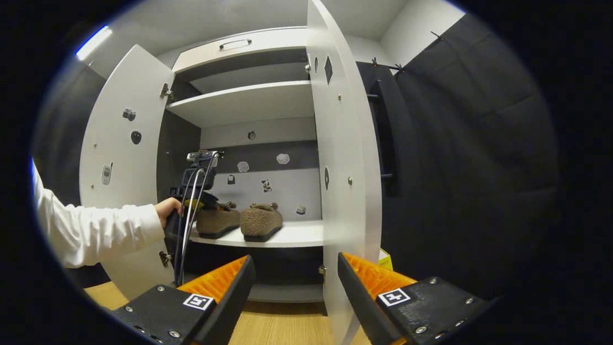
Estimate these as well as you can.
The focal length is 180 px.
Operator: Which is farther from the spot the photo was taken from, pixel 263,51 or pixel 223,176?
Robot: It's pixel 223,176.
Operator: How far is pixel 303,259 from where the picture was taken?
Robot: Estimated at 62.8 cm.
Operator: nearer the camera? pixel 260,94 or pixel 345,120
Robot: Should be pixel 345,120.
Operator: Find the distance between pixel 432,223 and the camera.
Robot: Estimated at 68.0 cm.
Operator: Along the viewing direction, how far away is pixel 280,151?
Robot: 69.9 cm.
